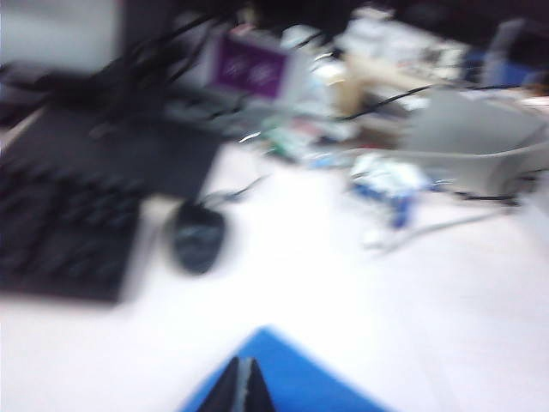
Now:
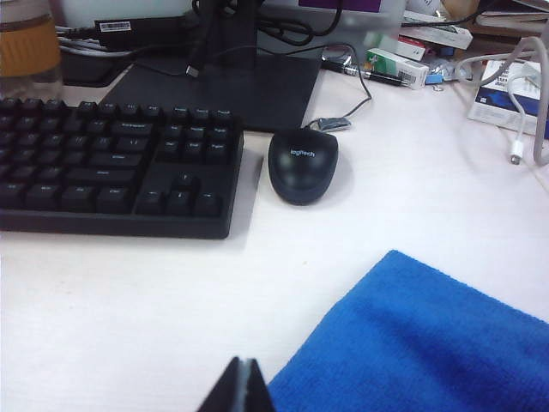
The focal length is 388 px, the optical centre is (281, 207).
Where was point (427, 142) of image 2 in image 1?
[303, 223]
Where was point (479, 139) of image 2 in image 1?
[343, 224]
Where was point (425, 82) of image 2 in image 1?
[310, 166]
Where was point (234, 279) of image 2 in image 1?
[119, 346]
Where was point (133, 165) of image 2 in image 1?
[32, 231]
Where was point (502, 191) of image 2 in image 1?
[353, 272]
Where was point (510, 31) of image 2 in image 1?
[379, 132]
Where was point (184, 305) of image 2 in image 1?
[68, 371]
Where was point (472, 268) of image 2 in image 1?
[320, 338]
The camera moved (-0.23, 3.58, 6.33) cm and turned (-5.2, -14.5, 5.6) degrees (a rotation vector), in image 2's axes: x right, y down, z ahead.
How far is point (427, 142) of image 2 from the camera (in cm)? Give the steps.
In image 1: (303, 223)
Lens distortion: small
Without the rotation = (303, 223) rotated by (5.2, 14.5, -5.6) degrees = (405, 180)
Disparity in y = 180 − 142 = 38 px
Pixels from centre = 180 − 207 = -27 px
Depth = (focal length × move down − pixels from centre × move ahead) / disparity = (388 × 3.58 − (-27) × 6.33) / 38 = (1389.04 − (-170.91)) / 38 = 1559.95 / 38 = 41.1 cm
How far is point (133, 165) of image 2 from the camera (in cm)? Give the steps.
In image 1: (32, 231)
Lens distortion: small
Without the rotation = (32, 231) rotated by (5.2, 14.5, -5.6) degrees = (155, 212)
Disparity in y = 212 − 165 = 47 px
Pixels from centre = 212 − 207 = 5 px
Depth = (focal length × move down − pixels from centre × move ahead) / disparity = (388 × 3.58 − 5 × 6.33) / 47 = (1389.04 − 31.65) / 47 = 1357.39 / 47 = 28.9 cm
